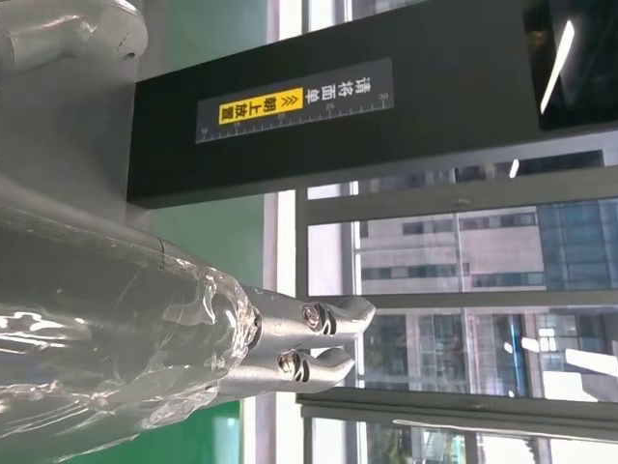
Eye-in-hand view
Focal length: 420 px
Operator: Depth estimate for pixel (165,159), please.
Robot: 16.6in.
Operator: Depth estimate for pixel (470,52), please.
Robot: 13.0in.
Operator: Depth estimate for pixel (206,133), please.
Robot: 16.1in.
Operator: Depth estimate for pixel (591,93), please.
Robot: 11.8in.
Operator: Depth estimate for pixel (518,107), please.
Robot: 12.3in.
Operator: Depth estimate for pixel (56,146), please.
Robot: 14.2in.
